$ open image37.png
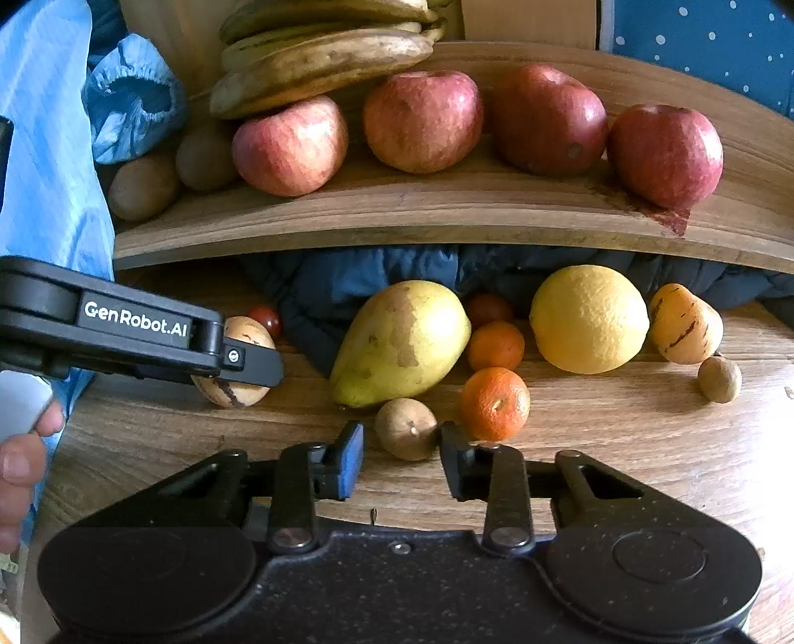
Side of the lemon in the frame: right.
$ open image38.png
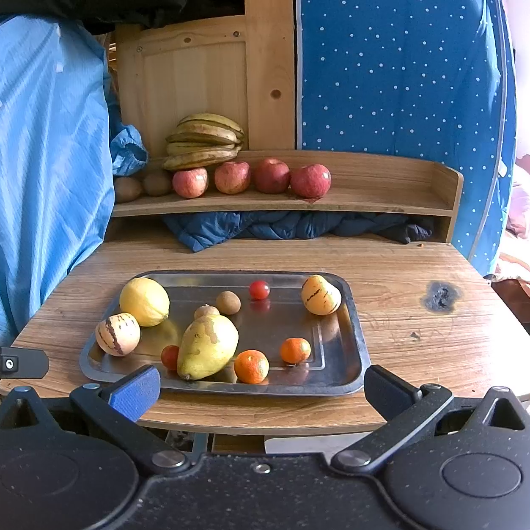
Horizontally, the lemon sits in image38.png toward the left.
